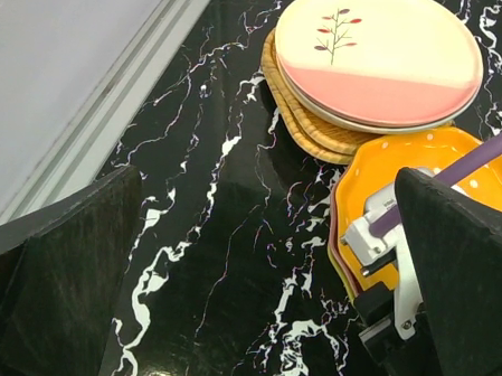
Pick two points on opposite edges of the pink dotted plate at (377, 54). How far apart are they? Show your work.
Real size ~ 20.6 cm
Opposite edges: (277, 55), (480, 55)
Size in the image = 480 - 277 = 203 px
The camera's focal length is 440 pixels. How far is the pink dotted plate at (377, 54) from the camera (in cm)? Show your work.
Distance = focal length * real size / size in the image = 440 * 20.6 / 203 = 44.7 cm
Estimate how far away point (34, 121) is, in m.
0.46
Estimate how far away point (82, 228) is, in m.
0.10
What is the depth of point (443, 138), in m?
0.42
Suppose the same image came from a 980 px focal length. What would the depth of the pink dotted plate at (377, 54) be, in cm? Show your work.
Distance = focal length * real size / size in the image = 980 * 20.6 / 203 = 99.4 cm
